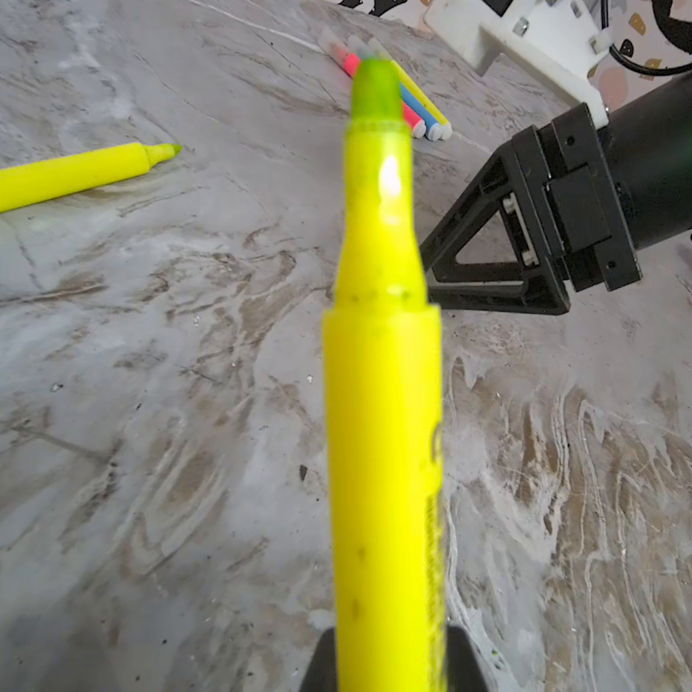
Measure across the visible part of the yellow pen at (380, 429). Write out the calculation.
Physical size ≈ 1.3 cm
Edge pixels: (327, 431), (438, 428)
Size in pixels = sqrt((438 - 327)^2 + (431 - 428)^2) = 111 px
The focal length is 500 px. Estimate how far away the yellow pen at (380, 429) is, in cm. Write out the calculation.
Depth = focal length * physical size / size in pixels = 500 * 1.3 / 111 = 5.9 cm
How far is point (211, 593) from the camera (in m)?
0.177
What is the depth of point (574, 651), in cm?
22.5
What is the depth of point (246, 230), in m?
0.287
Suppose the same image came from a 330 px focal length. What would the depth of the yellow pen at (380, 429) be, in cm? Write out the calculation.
Depth = focal length * physical size / size in pixels = 330 * 1.3 / 111 = 3.9 cm
